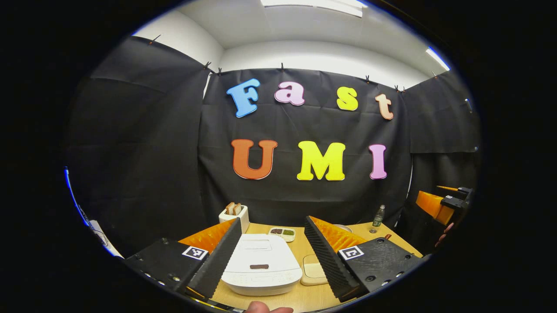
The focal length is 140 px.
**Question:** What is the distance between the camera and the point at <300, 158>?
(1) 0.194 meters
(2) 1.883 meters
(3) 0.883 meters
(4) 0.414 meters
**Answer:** (3)

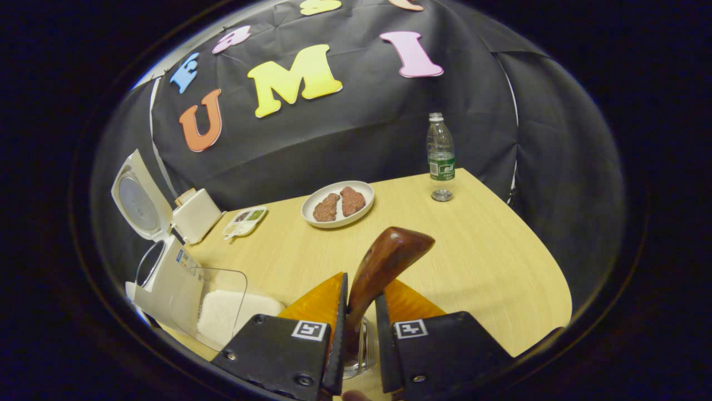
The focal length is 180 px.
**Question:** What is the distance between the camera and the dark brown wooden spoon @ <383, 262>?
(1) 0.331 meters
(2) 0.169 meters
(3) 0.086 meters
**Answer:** (3)

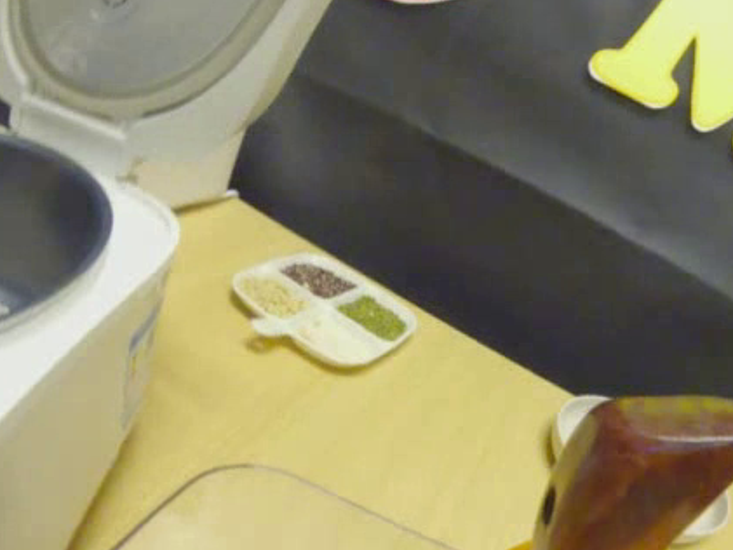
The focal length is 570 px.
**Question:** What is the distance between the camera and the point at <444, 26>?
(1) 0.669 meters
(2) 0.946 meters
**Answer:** (1)

